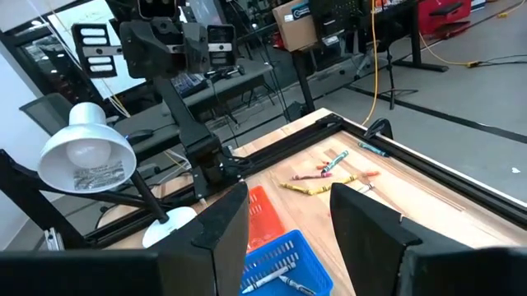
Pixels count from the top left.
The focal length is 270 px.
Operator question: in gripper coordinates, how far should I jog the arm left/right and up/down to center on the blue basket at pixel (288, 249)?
Right 20 mm, down 242 mm.

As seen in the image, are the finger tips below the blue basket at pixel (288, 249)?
No.

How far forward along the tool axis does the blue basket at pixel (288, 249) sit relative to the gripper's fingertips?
241 mm.

